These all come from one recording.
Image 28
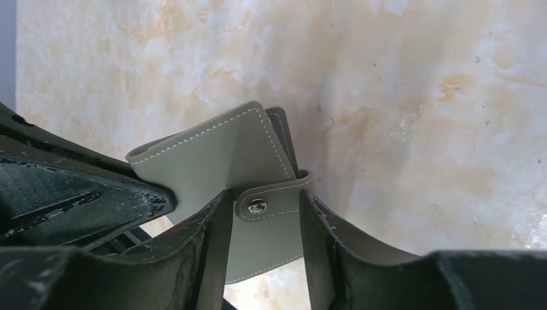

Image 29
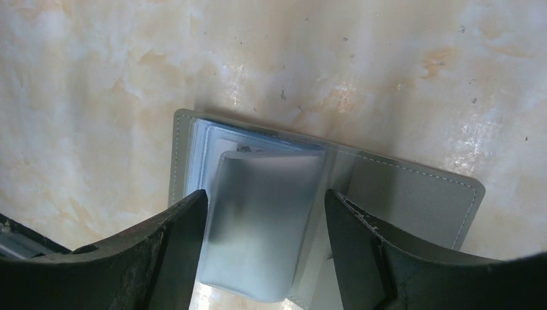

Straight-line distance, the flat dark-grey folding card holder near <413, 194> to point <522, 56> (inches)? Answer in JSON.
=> {"estimate_in": 2.8}
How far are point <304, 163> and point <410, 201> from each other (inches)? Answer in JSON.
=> {"estimate_in": 2.2}
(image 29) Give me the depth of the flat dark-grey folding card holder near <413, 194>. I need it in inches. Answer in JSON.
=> {"estimate_in": 5.4}
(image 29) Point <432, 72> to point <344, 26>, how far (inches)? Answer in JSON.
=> {"estimate_in": 1.8}
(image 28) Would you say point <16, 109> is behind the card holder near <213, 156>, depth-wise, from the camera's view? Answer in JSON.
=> {"estimate": true}
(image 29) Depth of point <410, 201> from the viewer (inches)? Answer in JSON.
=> {"estimate_in": 5.5}
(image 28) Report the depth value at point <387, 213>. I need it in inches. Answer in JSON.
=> {"estimate_in": 6.4}
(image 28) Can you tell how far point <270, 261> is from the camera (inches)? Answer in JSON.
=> {"estimate_in": 6.8}
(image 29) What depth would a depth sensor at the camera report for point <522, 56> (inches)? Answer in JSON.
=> {"estimate_in": 4.4}
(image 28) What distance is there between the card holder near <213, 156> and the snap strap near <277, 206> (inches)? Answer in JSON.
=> {"estimate_in": 1.7}
